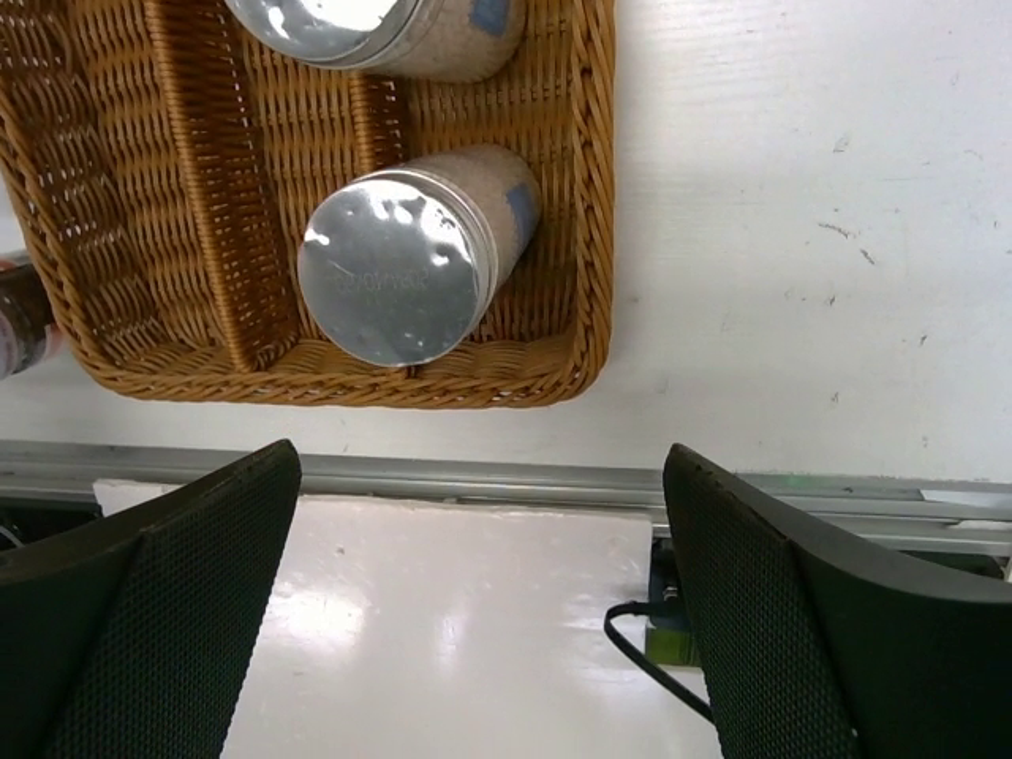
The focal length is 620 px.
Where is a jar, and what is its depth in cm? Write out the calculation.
Position in the image: (408, 252)
Edge pixels: (396, 167), (455, 344)
Size in pixels = sqrt((455 - 396)^2 + (344 - 167)^2) = 187 px
Actual size: about 5.4 cm
Depth = focal length * actual size / size in pixels = 620 * 5.4 / 187 = 17.9 cm
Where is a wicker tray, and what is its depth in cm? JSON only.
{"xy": [146, 201], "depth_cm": 35.0}
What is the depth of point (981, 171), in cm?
28.0
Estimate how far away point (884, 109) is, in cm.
27.7
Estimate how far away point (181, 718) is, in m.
0.097
